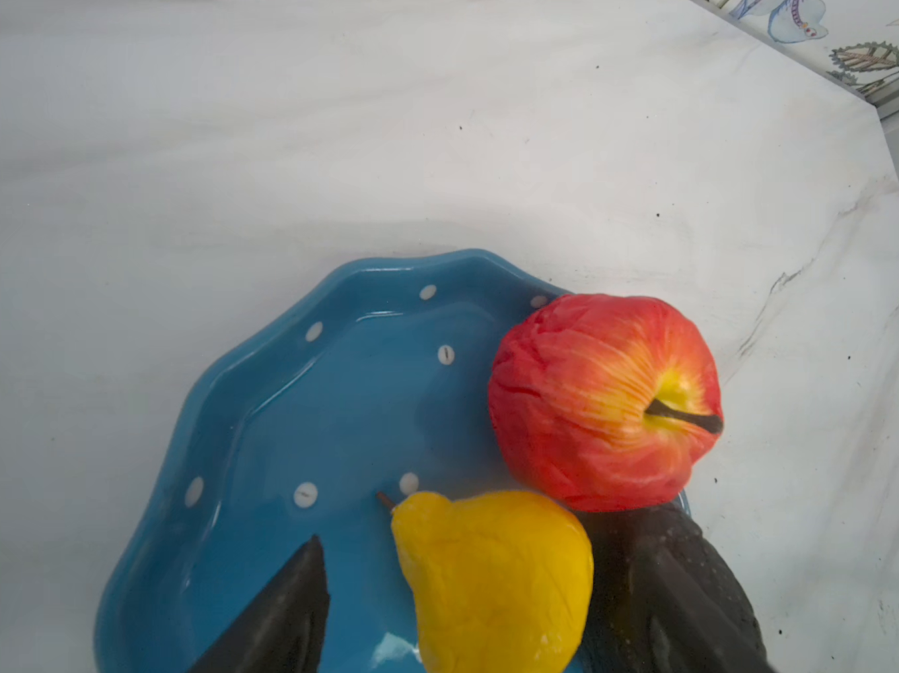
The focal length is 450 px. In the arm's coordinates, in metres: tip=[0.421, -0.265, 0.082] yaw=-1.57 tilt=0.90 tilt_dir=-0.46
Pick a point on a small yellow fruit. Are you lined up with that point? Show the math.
Small yellow fruit: at (491, 600)
Where the gripper would land if lowered vertically: (436, 548)
Offset right in the image ≈ 0.009 m
Offset up in the image ≈ -0.010 m
Image right, in the arm's axes = (cos(yaw), sin(yaw)) = (cos(-1.57), sin(-1.57)) = (0.001, -1.000)
Image up, in the arm's axes = (-sin(yaw), cos(yaw)) = (1.000, 0.001)
Move = offset right · image right + offset up · image up = 0.009 · (0.001, -1.000) + (-0.010) · (1.000, 0.001) = (-0.010, -0.009) m
Target = tip + move = (0.421, -0.265) + (-0.010, -0.009) = (0.411, -0.274) m
Length of the move = √((-0.010)² + (-0.009)²) = 0.013 m
Lined up (within 0.02 m)? 0.013 < 0.02, so yes
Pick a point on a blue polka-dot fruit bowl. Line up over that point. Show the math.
Blue polka-dot fruit bowl: at (265, 422)
Where the gripper would land if lowered vertically: (436, 548)
Offset right in the image ≈ -0.043 m
Offset up in the image ≈ 0.031 m
Image right, in the arm's axes = (cos(yaw), sin(yaw)) = (cos(-1.57), sin(-1.57)) = (0.001, -1.000)
Image up, in the arm's axes = (-sin(yaw), cos(yaw)) = (1.000, 0.001)
Move = offset right · image right + offset up · image up = -0.043 · (0.001, -1.000) + 0.031 · (1.000, 0.001) = (0.031, 0.043) m
Target = tip + move = (0.421, -0.265) + (0.031, 0.043) = (0.452, -0.222) m
Length of the move = √(0.031² + 0.043²) = 0.053 m
Lined up before moving (within 0.02 m)? 0.053 ≥ 0.02, so no
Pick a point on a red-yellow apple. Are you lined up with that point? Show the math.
Red-yellow apple: at (595, 401)
Where the gripper would land if lowered vertically: (436, 548)
Offset right in the image ≈ 0.031 m
Offset up in the image ≈ 0.034 m
Image right, in the arm's axes = (cos(yaw), sin(yaw)) = (cos(-1.57), sin(-1.57)) = (0.001, -1.000)
Image up, in the arm's axes = (-sin(yaw), cos(yaw)) = (1.000, 0.001)
Move = offset right · image right + offset up · image up = 0.031 · (0.001, -1.000) + 0.034 · (1.000, 0.001) = (0.034, -0.031) m
Target = tip + move = (0.421, -0.265) + (0.034, -0.031) = (0.455, -0.296) m
Length of the move = √(0.034² + (-0.031)²) = 0.046 m
Lined up (within 0.02 m)? 0.046 ≥ 0.02, so no
